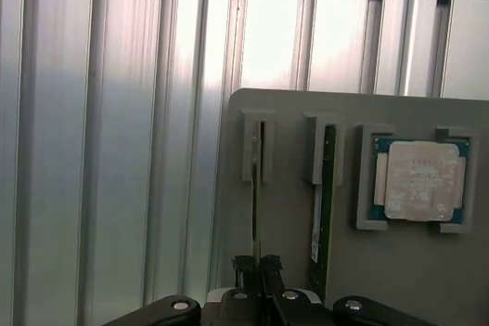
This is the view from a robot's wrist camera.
distance from camera to the square silver processor at column 418, row 184: 20 centimetres
breadth of the square silver processor at column 418, row 184: 5 centimetres
